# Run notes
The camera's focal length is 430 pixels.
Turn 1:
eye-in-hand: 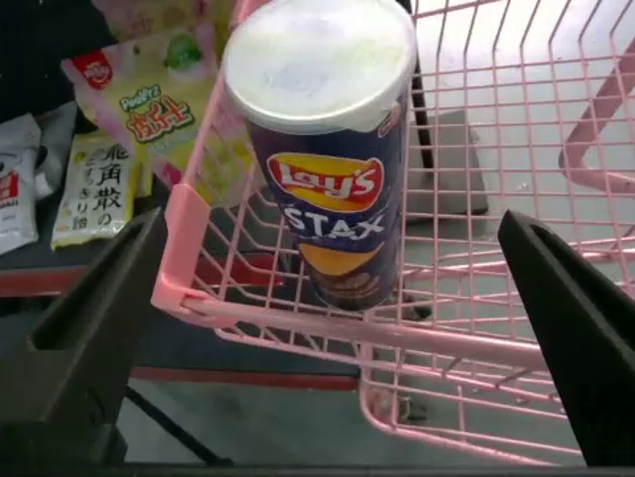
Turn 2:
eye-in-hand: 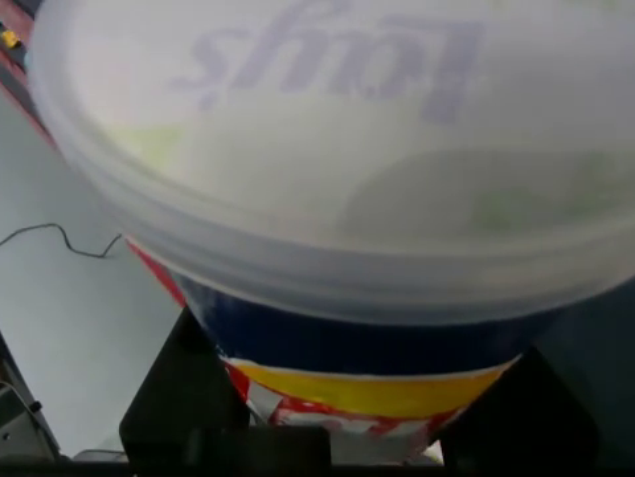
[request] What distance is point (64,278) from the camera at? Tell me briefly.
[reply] Roughly 1348 millimetres.
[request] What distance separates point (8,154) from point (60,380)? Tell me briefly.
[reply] About 981 millimetres, straight-line.
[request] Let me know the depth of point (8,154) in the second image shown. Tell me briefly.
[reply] I'd say 1627 millimetres.
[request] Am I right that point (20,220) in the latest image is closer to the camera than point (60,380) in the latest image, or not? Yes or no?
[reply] No.
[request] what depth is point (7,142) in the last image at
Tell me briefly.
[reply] The depth is 1660 millimetres.
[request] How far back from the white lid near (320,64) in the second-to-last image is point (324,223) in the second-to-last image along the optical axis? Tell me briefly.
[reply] Something like 56 millimetres.
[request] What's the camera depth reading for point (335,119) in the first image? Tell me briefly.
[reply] Estimated at 138 millimetres.
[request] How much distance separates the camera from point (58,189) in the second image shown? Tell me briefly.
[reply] Roughly 1514 millimetres.
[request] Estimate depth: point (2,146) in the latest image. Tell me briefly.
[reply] It's roughly 1651 millimetres from the lens.
